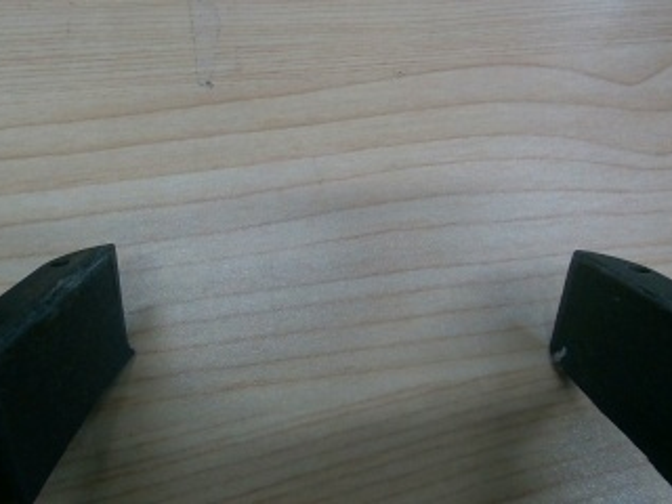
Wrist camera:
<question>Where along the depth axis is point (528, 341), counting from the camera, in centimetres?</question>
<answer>10.2 centimetres</answer>
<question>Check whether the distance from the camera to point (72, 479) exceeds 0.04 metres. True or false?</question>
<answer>true</answer>
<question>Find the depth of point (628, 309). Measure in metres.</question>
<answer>0.075 metres</answer>
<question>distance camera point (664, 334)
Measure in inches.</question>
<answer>2.7 inches</answer>
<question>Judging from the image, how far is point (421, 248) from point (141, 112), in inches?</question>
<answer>3.2 inches</answer>
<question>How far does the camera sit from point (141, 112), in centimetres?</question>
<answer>12.0 centimetres</answer>
